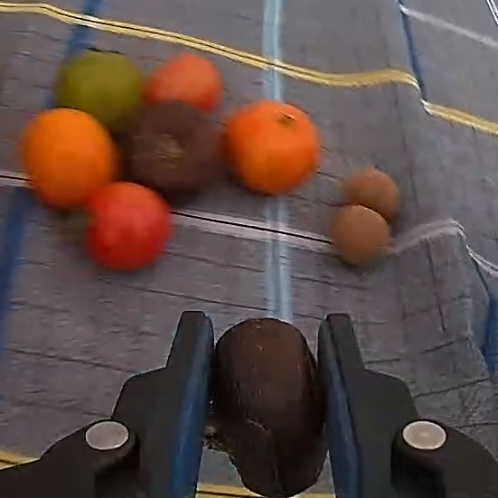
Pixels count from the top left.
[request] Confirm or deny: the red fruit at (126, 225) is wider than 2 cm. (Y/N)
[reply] Y
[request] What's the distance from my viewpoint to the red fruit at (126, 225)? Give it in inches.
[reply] 7.3 in
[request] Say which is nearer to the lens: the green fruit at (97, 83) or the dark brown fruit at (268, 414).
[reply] the dark brown fruit
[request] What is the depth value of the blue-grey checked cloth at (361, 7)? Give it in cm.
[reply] 37.0 cm
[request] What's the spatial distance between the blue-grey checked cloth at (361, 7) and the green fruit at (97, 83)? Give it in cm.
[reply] 22.1 cm
